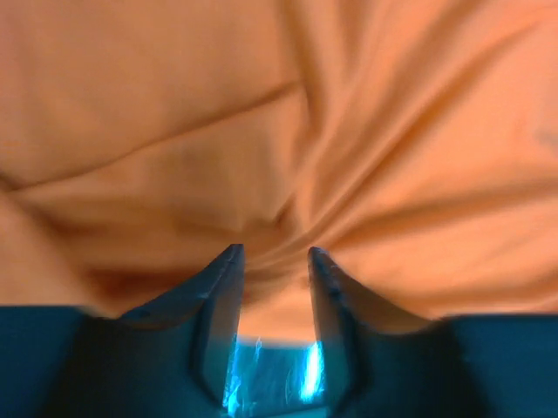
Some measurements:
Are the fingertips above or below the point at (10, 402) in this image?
above
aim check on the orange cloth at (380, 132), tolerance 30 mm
nope
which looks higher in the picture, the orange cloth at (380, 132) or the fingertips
the orange cloth at (380, 132)
